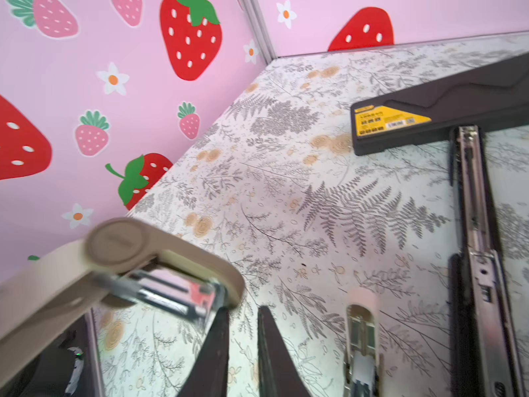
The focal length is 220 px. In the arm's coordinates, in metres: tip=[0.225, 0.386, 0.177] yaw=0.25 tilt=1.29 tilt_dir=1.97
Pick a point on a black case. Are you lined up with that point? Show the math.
Black case: at (479, 101)
Spot straight below the gripper: (325, 378)
Gap right in the image ≈ 0.240 m
Gap up in the image ≈ 0.215 m
Image right, in the arm's axes = (cos(yaw), sin(yaw)) = (cos(0.25), sin(0.25)) = (0.969, 0.247)
Image up, in the arm's axes = (-sin(yaw), cos(yaw)) = (-0.247, 0.969)
Move = gap right × image right + gap up × image up = 0.240 × (0.969, 0.247) + 0.215 × (-0.247, 0.969) = (0.179, 0.268) m
New position = tip + move = (0.225, 0.386) + (0.179, 0.268) = (0.404, 0.654) m
Distance to move = √(0.179² + 0.268²) = 0.322 m
Lined up (within 0.02 m)? 0.322 ≥ 0.02, so no
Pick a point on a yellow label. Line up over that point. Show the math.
Yellow label: at (382, 119)
Spot straight below the gripper: (325, 378)
Gap right in the image ≈ 0.152 m
Gap up in the image ≈ 0.249 m
Image right, in the arm's axes = (cos(yaw), sin(yaw)) = (cos(0.25), sin(0.25)) = (0.969, 0.247)
Image up, in the arm's axes = (-sin(yaw), cos(yaw)) = (-0.247, 0.969)
Move = gap right × image right + gap up × image up = 0.152 × (0.969, 0.247) + 0.249 × (-0.247, 0.969) = (0.086, 0.279) m
New position = tip + move = (0.225, 0.386) + (0.086, 0.279) = (0.311, 0.665) m
Distance to move = √(0.086² + 0.279²) = 0.292 m
Lined up before the move (within 0.02 m)? 0.292 ≥ 0.02, so no
